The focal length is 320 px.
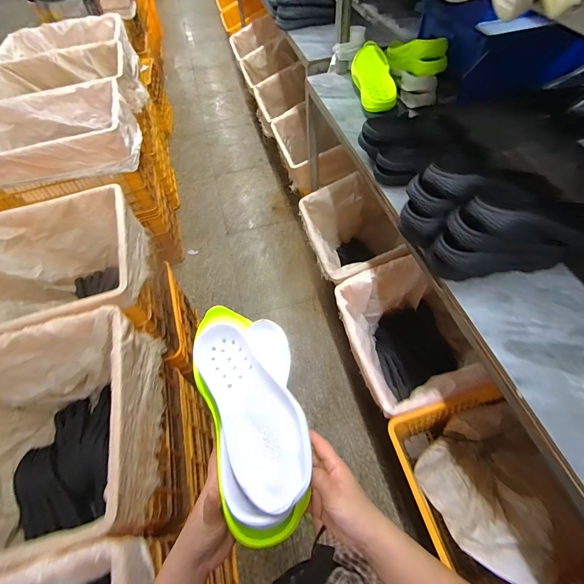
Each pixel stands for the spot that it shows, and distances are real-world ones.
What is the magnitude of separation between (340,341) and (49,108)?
5.782 ft

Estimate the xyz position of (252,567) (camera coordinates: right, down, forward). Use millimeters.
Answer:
(-138, 972, 1147)

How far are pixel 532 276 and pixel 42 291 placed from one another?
148.9cm

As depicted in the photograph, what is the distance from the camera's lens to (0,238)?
106.7 cm

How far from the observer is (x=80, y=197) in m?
1.080

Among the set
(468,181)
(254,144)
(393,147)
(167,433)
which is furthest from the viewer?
(254,144)

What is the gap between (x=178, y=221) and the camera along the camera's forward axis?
2.165 metres

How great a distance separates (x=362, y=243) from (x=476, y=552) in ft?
4.037

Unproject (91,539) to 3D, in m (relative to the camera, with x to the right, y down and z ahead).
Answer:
(-0.336, 0.414, 0.542)

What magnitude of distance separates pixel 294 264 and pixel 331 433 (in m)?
0.926

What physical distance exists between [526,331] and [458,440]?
2.227 feet

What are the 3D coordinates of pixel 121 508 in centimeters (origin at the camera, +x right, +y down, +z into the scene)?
(-31.0, 39.4, 59.0)

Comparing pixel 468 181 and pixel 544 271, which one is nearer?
pixel 468 181

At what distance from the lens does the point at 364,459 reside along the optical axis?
1.304 m

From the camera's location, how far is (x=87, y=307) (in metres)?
0.809

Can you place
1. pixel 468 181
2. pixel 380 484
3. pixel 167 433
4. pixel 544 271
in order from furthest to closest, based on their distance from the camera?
pixel 380 484 → pixel 167 433 → pixel 544 271 → pixel 468 181

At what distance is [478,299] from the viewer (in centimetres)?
58.7

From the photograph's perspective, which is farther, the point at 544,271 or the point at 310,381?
the point at 310,381

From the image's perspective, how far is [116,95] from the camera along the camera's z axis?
1.445 m

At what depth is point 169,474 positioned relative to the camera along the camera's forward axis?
0.849 metres

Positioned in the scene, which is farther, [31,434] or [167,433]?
[31,434]

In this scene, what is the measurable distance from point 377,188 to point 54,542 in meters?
0.945

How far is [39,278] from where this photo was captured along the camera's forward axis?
1161 millimetres
